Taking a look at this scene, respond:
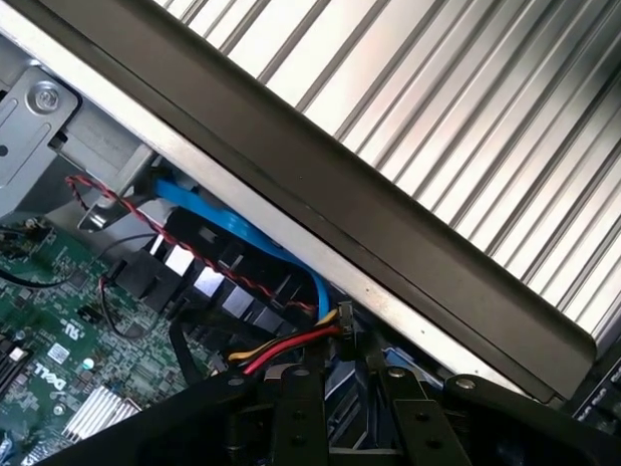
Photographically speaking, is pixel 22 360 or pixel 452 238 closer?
pixel 452 238

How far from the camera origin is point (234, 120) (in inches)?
6.19

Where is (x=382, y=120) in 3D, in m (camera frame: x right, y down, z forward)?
(0.062, -0.096, 0.337)

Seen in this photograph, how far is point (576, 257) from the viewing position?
346mm

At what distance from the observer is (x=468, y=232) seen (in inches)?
13.49

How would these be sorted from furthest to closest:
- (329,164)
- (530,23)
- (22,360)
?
(530,23)
(22,360)
(329,164)

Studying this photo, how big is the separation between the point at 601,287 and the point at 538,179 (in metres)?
0.113

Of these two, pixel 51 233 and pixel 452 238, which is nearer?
pixel 452 238

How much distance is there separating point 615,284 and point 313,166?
33.8 cm

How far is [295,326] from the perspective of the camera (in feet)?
0.748

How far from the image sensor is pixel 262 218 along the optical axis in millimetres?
158

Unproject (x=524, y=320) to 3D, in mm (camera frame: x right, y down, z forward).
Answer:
(89, 37, 164)

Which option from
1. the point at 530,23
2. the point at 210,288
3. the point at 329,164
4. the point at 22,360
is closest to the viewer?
the point at 329,164

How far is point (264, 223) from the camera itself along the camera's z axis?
158 millimetres

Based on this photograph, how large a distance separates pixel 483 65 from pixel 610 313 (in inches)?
9.69

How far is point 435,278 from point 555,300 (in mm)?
251

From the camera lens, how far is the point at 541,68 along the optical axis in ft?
1.108

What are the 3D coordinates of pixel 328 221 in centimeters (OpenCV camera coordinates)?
(0.7, -0.5, 15.9)

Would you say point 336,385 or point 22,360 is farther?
point 22,360

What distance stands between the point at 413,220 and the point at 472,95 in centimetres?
22.7

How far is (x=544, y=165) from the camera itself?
342 mm

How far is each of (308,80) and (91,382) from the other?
0.298 m

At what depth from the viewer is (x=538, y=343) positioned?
0.534ft
